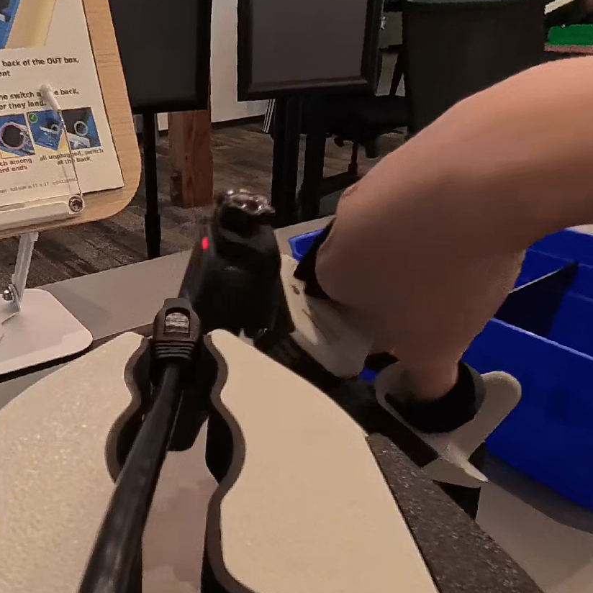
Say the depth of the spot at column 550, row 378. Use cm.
Looks like 37.3cm.
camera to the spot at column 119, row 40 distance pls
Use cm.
The camera is 108.7cm from the spot at column 119, row 40.
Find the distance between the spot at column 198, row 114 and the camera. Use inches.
Around 125.6in.
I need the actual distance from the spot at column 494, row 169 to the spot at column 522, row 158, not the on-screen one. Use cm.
Straight line: 0.7cm.
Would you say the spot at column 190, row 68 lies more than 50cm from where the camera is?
Yep.
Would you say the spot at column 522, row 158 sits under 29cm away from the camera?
Yep.
